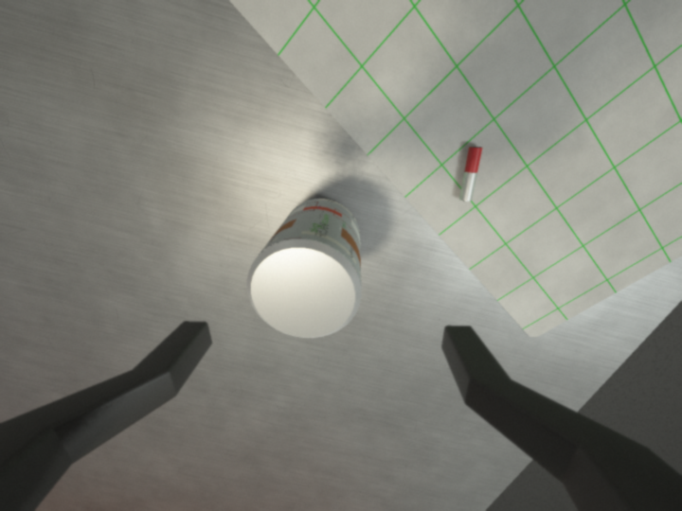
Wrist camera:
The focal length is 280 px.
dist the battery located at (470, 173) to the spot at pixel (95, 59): 31.6 centimetres
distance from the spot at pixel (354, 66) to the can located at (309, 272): 16.5 centimetres
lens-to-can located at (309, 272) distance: 17.0 centimetres
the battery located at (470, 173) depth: 23.6 centimetres
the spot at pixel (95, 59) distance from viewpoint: 22.5 centimetres
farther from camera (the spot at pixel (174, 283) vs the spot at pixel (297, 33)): the spot at pixel (174, 283)
